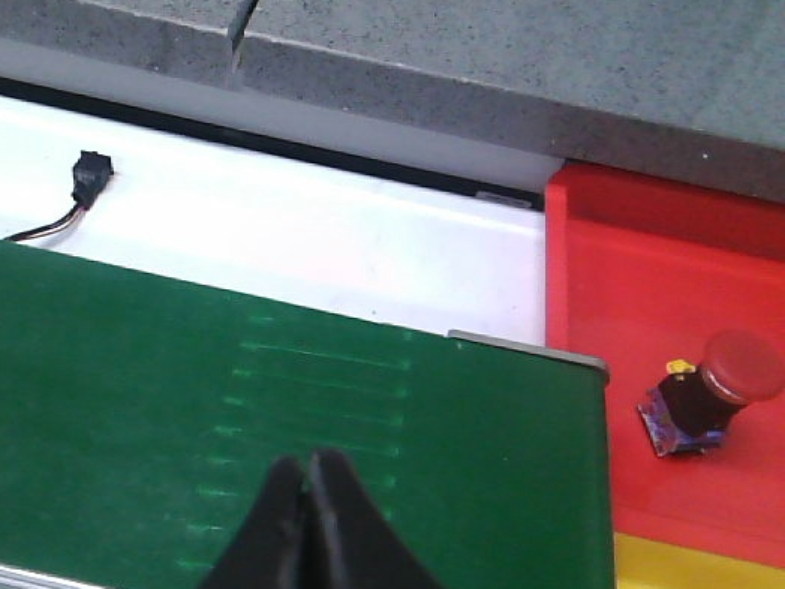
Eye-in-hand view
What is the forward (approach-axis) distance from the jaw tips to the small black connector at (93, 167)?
It's 38.9 cm.
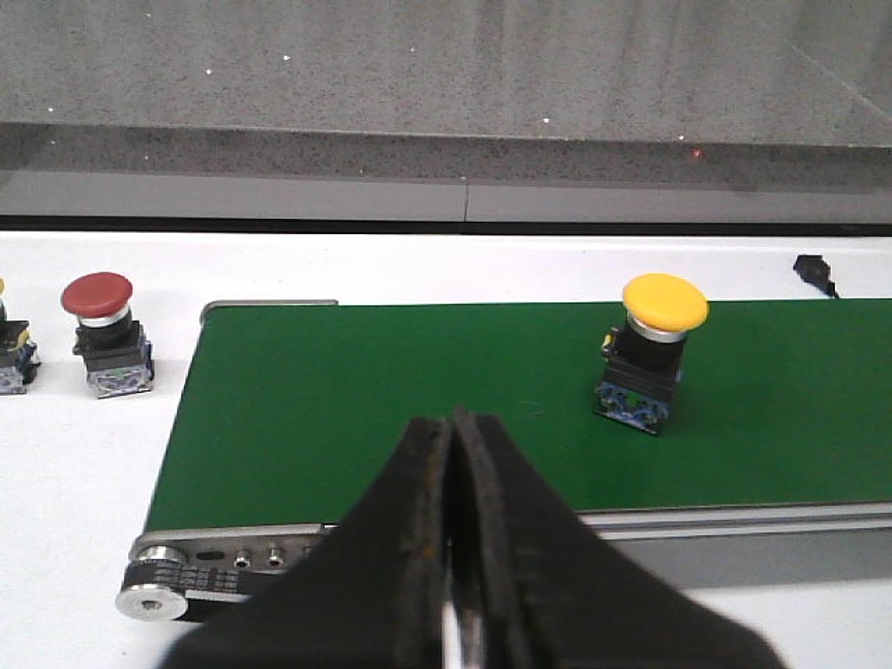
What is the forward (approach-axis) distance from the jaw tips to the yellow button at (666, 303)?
It's 20.7 cm.
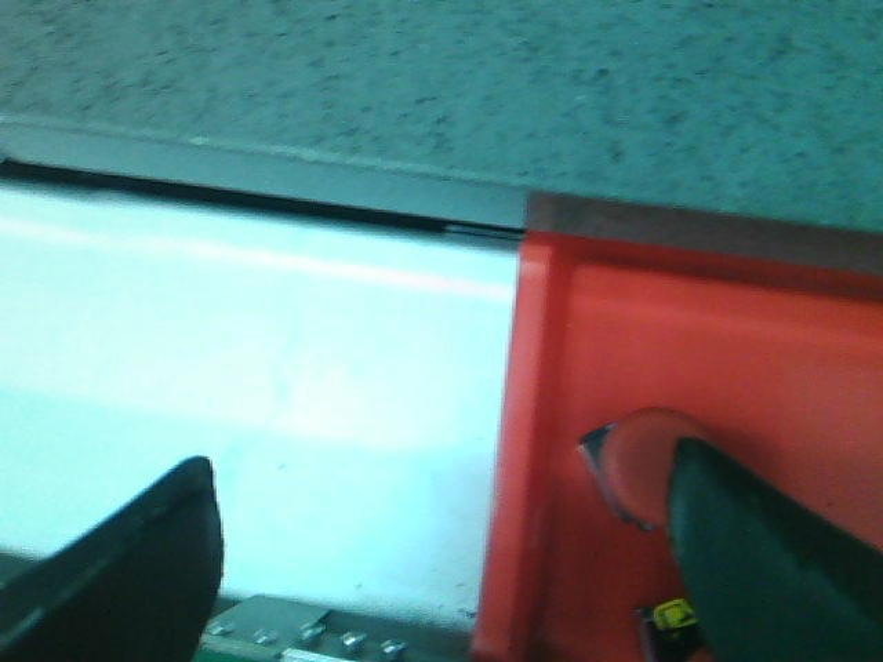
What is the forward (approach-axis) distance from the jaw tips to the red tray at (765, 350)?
It's 16.6 cm.
